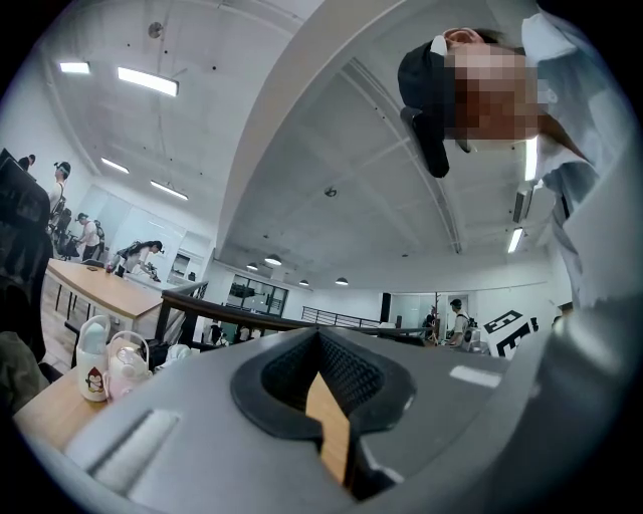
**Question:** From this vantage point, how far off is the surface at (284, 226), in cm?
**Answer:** approximately 454.5 cm

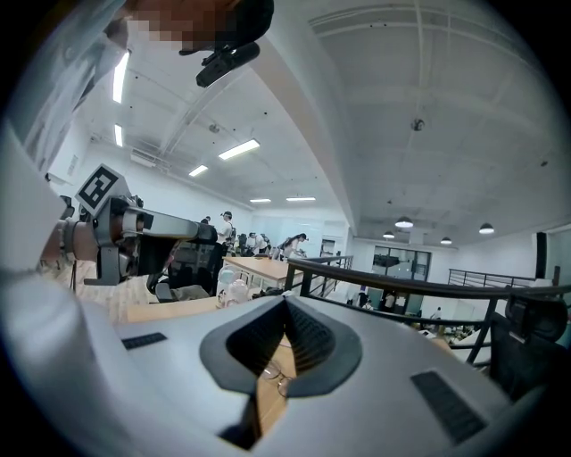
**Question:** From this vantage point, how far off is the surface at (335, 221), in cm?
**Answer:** approximately 534.2 cm

